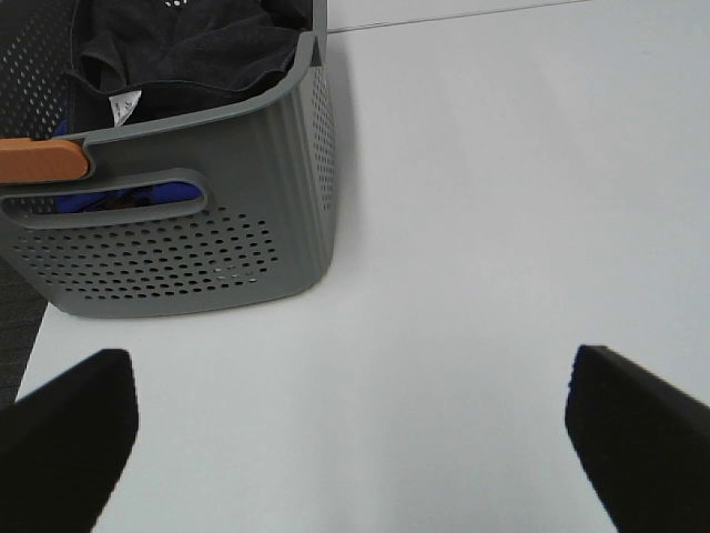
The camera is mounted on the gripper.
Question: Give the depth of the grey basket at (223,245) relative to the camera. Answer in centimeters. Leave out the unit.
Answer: 37.0

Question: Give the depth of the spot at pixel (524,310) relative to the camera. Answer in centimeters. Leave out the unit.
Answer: 41.2

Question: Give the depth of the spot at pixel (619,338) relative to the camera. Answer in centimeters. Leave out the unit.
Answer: 39.0

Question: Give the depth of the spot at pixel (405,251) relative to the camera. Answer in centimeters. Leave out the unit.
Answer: 45.9

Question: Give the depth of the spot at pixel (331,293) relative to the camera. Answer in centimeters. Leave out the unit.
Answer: 44.0

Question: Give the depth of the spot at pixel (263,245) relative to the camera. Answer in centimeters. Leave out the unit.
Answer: 37.8

